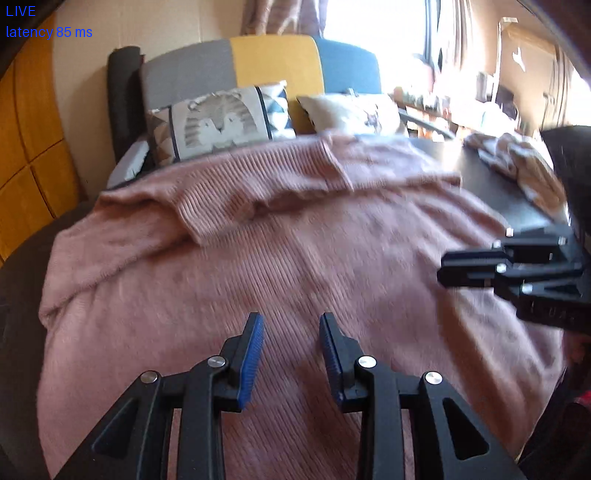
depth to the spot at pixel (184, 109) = 600 mm
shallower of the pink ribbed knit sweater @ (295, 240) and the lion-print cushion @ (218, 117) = the pink ribbed knit sweater
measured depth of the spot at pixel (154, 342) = 127 mm
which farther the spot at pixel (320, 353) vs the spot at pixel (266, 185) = the spot at pixel (266, 185)
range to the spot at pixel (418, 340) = 119 mm
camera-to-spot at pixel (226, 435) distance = 93 mm
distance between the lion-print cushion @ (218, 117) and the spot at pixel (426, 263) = 764 mm
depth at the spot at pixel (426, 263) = 156 mm
